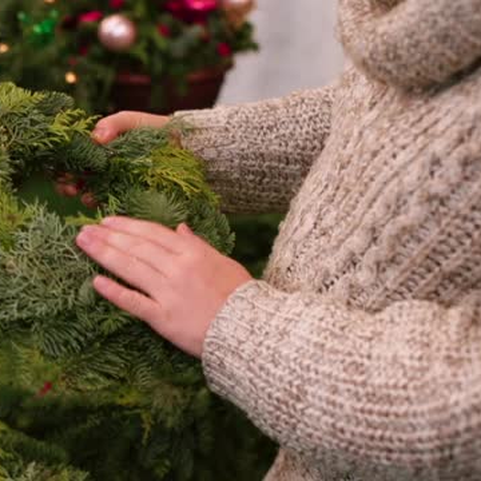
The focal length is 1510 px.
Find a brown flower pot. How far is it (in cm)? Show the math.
Location: (169, 91)
Edge pixels: (112, 96), (222, 86)
Apparent size = √((222 - 112)² + (96 - 86)²) = 110 px
Real size ≈ 18.3 cm
Depth = focal length × real size / apparent size = 1510 × 18.3 / 110 = 251.2 cm
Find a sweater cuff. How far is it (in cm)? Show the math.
Location: (243, 341)
Edge pixels: (222, 394), (267, 283)
Apparent size = √((267 - 222)² + (394 - 283)²) = 120 px
Real size ≈ 10.3 cm
Depth = focal length × real size / apparent size = 1510 × 10.3 / 120 = 129.6 cm
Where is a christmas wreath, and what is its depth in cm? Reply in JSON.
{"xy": [23, 234], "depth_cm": 133.6}
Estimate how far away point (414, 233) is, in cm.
127.2
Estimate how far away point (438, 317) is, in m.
1.244
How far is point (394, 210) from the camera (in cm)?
127.9
